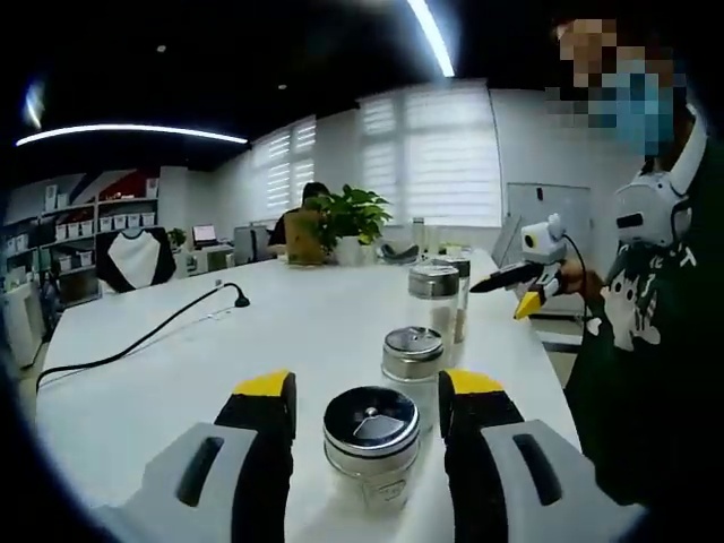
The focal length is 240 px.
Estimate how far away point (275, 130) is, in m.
3.283
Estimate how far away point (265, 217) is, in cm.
358.4
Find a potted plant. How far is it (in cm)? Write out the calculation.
Location: (353, 215)
Edges: (322, 246), (365, 191)
Size in pixels = √((365 − 322)² + (246 − 191)²) = 70 px
Real size ≈ 30.7 cm
Depth = focal length × real size ÷ size in pixels = 240 × 30.7 ÷ 70 = 105.3 cm
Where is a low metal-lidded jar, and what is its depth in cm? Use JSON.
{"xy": [370, 421], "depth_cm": 8.5}
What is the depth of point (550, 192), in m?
1.663
